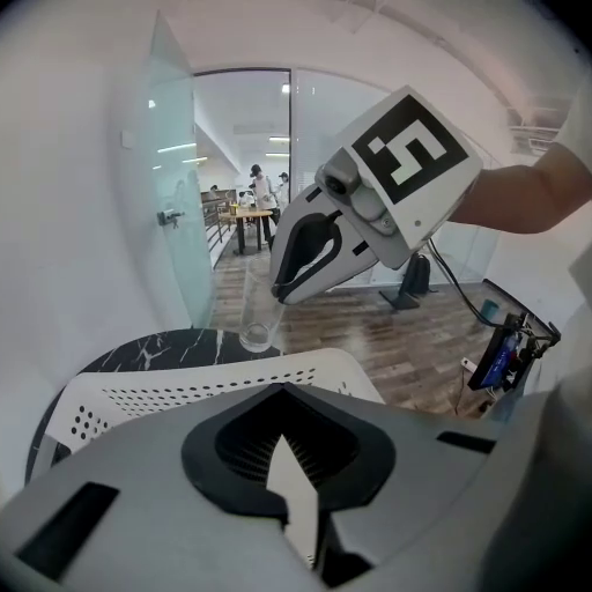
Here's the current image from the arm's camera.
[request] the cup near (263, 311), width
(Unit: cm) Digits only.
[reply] 4.6
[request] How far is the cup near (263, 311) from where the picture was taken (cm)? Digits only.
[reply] 19.3
